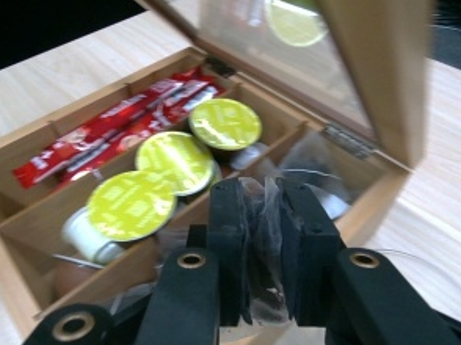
Q1. The lid located at 130,203: how wide (centimetres)?
A1. 5.0 cm

